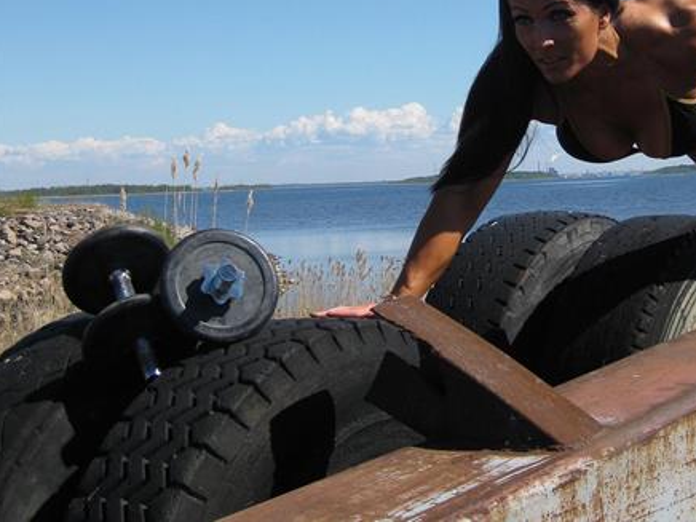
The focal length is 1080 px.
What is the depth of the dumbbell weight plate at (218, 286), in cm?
214.5
